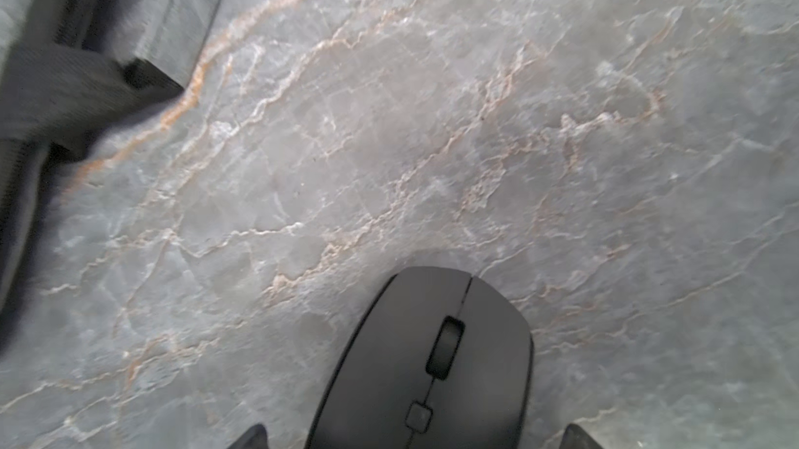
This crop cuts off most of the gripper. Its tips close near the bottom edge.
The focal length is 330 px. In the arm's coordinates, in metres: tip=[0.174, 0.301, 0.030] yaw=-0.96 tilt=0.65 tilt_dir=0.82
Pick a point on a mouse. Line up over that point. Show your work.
Mouse: at (417, 418)
Spot straight below the gripper: (411, 448)
Gap right in the image ~ 0.002 m
Gap up in the image ~ 0.008 m
Image right, in the arm's axes = (cos(yaw), sin(yaw)) = (cos(-0.96), sin(-0.96)) = (0.574, -0.819)
Image up, in the arm's axes = (-sin(yaw), cos(yaw)) = (0.819, 0.574)
Move = gap right * image right + gap up * image up = 0.002 * (0.574, -0.819) + 0.008 * (0.819, 0.574) = (0.008, 0.003) m
Goal = tip + move = (0.174, 0.301) + (0.008, 0.003) = (0.182, 0.304) m
Length of the move = sqrt(0.008**2 + 0.003**2) = 0.009 m
Lined up already (within 0.02 m)? 0.009 < 0.02, so yes
